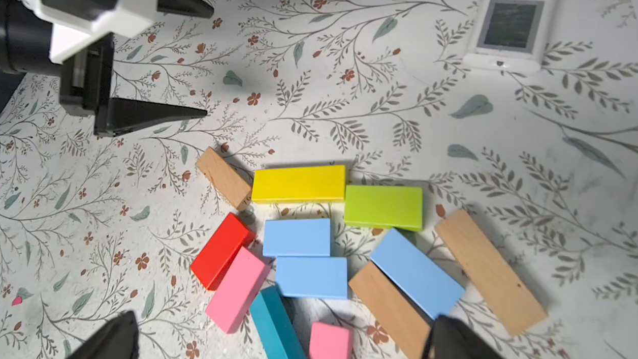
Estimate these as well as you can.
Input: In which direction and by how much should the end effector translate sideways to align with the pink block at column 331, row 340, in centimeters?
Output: 3.0 to the right
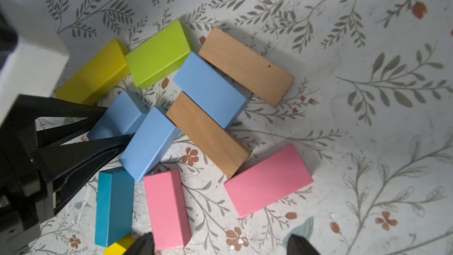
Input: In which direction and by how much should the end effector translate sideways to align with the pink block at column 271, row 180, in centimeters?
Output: 3.5 to the right
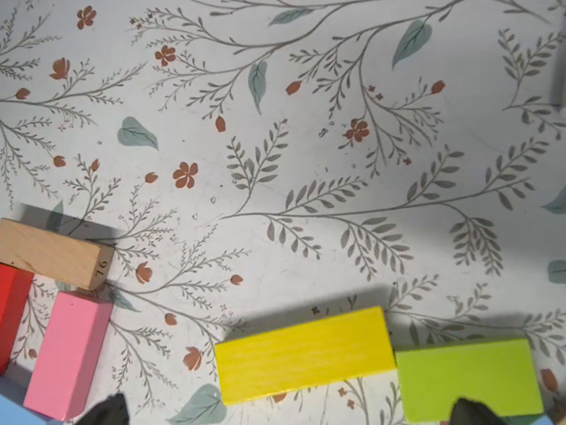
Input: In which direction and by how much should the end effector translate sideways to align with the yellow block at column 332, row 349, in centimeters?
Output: 1.8 to the right
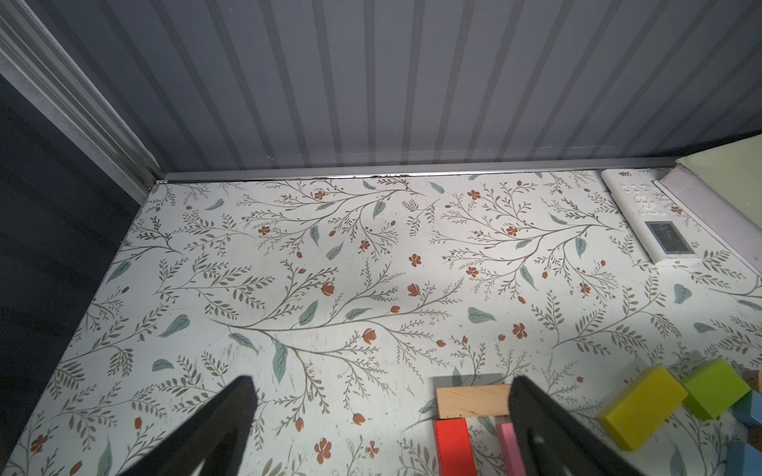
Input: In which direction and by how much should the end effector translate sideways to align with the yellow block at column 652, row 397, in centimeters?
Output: 26.5 to the right
